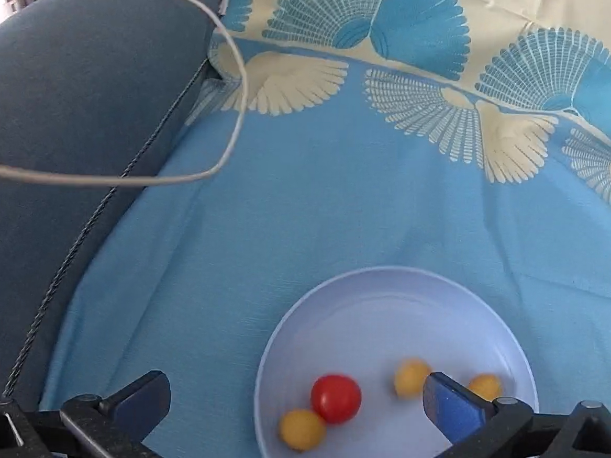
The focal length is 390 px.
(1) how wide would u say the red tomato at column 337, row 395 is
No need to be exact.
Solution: Approx. 3 cm
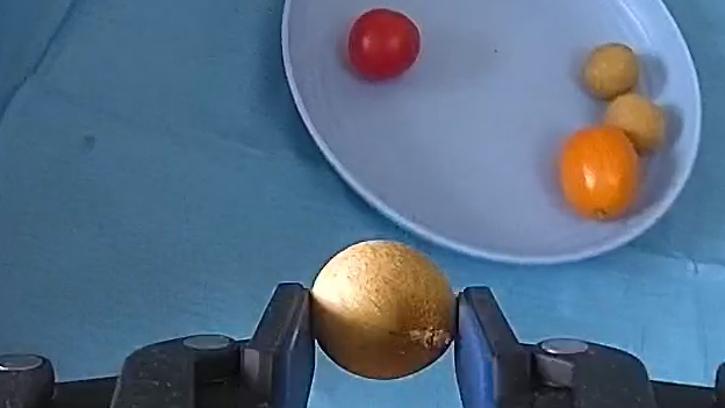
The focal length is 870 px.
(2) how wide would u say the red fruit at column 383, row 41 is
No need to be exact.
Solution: Approx. 3 cm
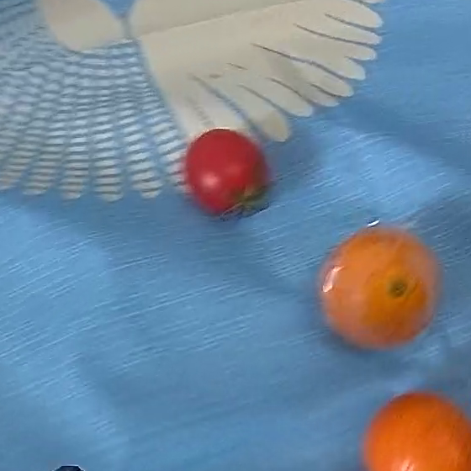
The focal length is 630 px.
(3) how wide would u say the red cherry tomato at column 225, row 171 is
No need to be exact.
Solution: Approx. 3 cm
